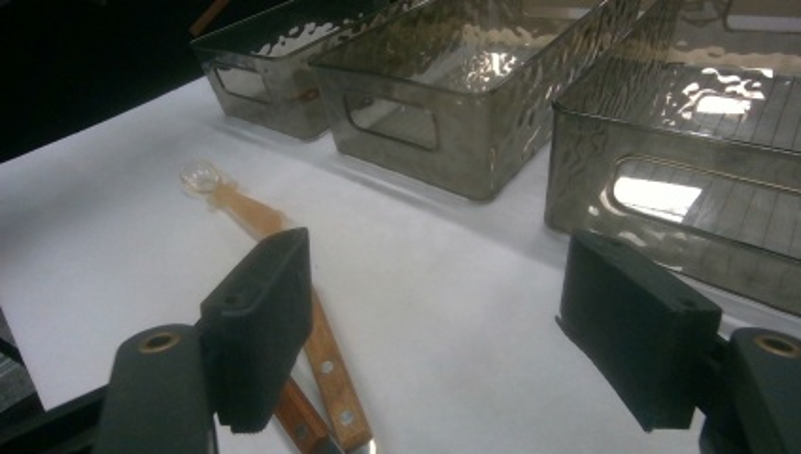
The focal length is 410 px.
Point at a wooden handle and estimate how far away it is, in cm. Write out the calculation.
Pixel: (340, 400)
Opposite edges: (316, 376), (344, 365)
Size in the image = sqrt((344 - 316)^2 + (376 - 365)^2) = 30 px
True size: about 1.3 cm
Distance from the camera = focal length * true size / size in the image = 410 * 1.3 / 30 = 17.8 cm
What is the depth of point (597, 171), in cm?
19.8
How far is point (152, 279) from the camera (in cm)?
26.6
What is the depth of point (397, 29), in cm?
36.5
